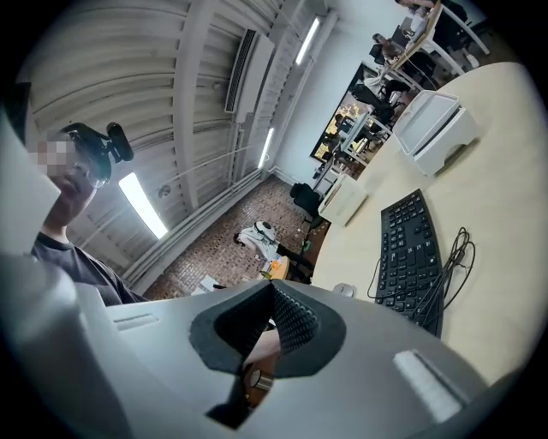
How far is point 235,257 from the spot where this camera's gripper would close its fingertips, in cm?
277.9

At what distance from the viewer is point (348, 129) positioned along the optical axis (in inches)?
81.90

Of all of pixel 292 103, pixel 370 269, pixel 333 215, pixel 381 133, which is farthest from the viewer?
pixel 292 103

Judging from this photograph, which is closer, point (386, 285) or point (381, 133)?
point (386, 285)

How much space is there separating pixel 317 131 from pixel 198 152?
11.271 ft

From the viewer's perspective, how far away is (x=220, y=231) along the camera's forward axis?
2896 millimetres

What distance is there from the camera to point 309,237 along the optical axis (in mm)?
3523

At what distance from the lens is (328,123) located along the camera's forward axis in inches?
125.88

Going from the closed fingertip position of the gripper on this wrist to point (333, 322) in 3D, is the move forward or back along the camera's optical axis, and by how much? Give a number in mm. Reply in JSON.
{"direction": "back", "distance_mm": 47}

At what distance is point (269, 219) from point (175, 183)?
2.404 m

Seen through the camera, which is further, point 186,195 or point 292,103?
point 292,103

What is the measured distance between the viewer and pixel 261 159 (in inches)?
134.38

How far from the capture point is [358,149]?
9.156 ft

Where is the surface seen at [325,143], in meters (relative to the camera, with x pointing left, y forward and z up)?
(-1.460, 3.183, 2.024)

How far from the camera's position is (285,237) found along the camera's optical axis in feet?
11.197

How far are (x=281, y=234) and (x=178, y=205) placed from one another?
8.303 ft

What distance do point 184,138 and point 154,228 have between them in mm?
1257

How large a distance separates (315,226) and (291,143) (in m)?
3.177

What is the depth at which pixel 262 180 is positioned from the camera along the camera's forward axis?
177.14 inches

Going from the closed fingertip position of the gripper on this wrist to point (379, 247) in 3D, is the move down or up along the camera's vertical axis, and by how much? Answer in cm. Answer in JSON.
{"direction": "down", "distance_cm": 2.7}

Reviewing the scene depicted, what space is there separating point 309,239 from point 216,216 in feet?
8.256

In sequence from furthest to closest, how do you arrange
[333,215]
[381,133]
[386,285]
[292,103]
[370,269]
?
[292,103] → [381,133] → [333,215] → [370,269] → [386,285]

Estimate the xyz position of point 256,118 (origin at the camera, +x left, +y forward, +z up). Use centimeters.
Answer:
(37.0, 243.9, 214.3)

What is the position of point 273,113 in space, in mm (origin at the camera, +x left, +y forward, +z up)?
(-8, 3303, 3096)

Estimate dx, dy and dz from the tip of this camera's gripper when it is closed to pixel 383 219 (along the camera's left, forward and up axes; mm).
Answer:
(-300, 178, 46)

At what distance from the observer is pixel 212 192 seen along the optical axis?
3100 millimetres

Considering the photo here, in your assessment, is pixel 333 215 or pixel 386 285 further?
pixel 333 215
